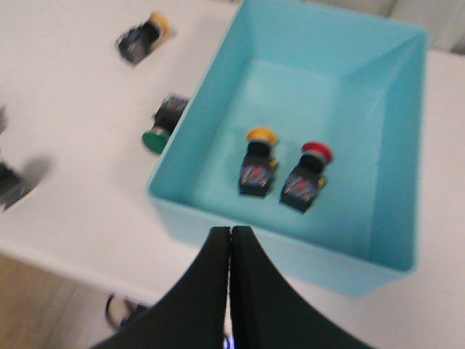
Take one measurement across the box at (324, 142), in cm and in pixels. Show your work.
True size ≈ 23.2 cm
Edges: (191, 101), (418, 171)
Size in the image = √((418 - 191)² + (171 - 101)²) = 238 px
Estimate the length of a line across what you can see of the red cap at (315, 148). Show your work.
True size ≈ 3.6 cm
Edges: (304, 144), (332, 156)
Size in the image = √((332 - 304)² + (156 - 144)²) = 30 px
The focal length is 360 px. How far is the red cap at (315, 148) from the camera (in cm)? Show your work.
Distance = focal length × true size / size in the image = 360 × 3.6 / 30 = 43.2 cm
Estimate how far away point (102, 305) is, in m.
1.083
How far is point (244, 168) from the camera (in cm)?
41.3
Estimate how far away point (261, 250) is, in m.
0.096
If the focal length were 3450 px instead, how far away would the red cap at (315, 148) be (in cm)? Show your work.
Distance = focal length × true size / size in the image = 3450 × 3.6 / 30 = 414.0 cm
